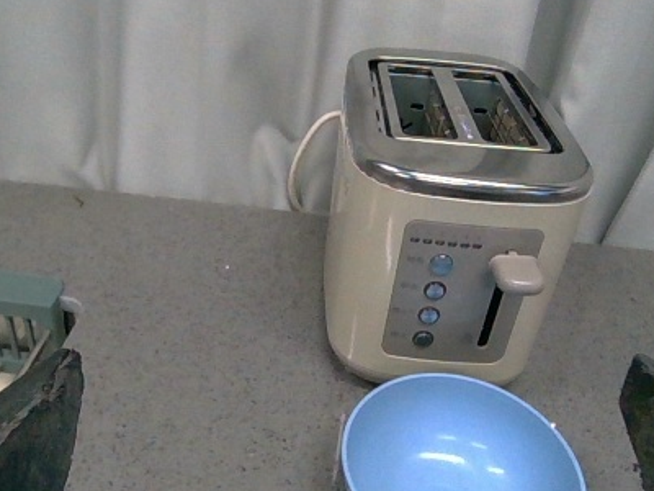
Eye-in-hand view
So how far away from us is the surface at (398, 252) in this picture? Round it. Looks like 16 inches.
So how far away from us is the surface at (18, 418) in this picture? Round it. Looks like 3 inches.
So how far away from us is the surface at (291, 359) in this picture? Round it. Looks like 20 inches.
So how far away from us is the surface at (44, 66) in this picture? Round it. Looks like 23 inches.
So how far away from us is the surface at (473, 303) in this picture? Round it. Looks like 17 inches.
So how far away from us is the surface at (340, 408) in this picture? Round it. Looks like 18 inches.
